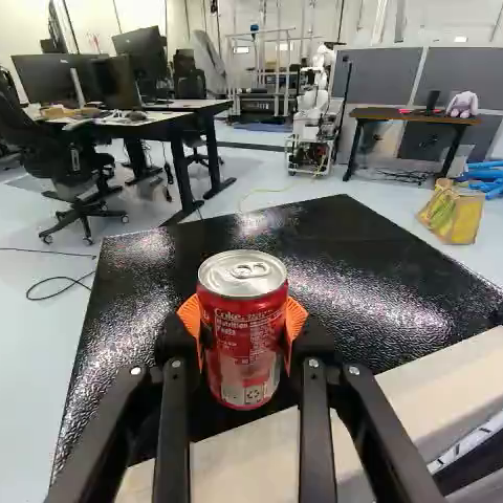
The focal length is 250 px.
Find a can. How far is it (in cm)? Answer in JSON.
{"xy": [241, 288], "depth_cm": 14.7}
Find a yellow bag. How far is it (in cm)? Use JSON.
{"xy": [451, 214], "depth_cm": 174.8}
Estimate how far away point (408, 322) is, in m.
0.259
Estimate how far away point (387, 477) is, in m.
0.085
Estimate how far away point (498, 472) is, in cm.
29.8
